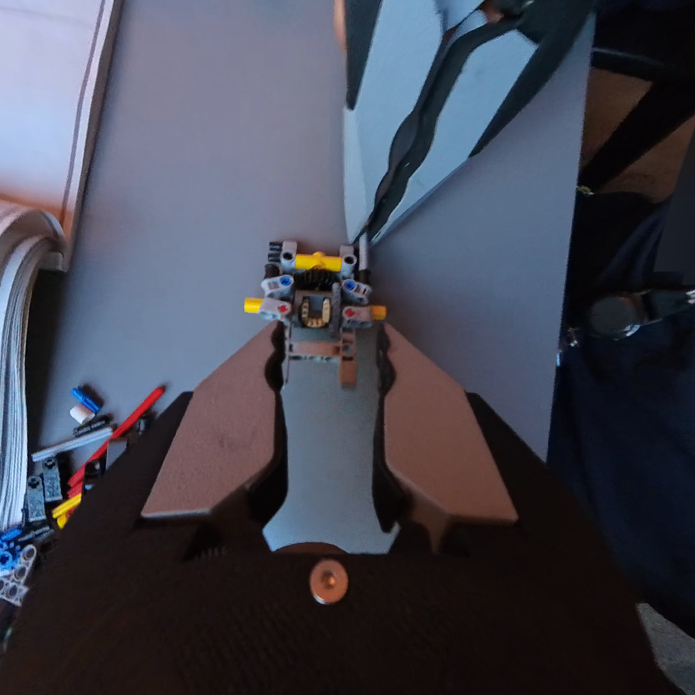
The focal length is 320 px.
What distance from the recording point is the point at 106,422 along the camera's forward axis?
0.16 meters

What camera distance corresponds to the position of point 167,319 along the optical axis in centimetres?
17.5

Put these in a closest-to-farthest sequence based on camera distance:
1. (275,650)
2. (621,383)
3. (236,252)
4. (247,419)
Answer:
(275,650) → (247,419) → (236,252) → (621,383)

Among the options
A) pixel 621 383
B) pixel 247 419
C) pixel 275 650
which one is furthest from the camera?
pixel 621 383

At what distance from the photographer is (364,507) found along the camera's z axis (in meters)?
0.18

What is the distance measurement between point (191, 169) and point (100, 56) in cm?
7.7

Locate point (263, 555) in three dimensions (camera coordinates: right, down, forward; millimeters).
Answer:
(-14, 34, 51)

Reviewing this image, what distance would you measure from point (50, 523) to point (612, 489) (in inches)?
12.87

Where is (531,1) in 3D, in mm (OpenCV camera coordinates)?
(65, -124, 124)

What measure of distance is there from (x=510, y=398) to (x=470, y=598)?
168mm

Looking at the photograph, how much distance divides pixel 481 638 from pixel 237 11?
0.30m

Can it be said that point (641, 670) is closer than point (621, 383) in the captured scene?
Yes

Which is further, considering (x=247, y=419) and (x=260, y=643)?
(x=247, y=419)

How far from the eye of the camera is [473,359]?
19.7 cm

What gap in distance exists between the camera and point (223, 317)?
7.07 inches

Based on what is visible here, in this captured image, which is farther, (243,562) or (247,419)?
(247,419)

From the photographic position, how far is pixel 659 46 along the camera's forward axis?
0.27 meters

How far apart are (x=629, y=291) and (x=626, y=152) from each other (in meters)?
0.30

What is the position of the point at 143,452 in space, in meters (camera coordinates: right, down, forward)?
(-0.047, 0.024, 0.072)

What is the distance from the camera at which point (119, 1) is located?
0.622 feet

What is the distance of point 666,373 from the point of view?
0.632 ft

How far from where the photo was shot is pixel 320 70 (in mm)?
204

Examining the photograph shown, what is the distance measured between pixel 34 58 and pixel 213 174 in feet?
0.37
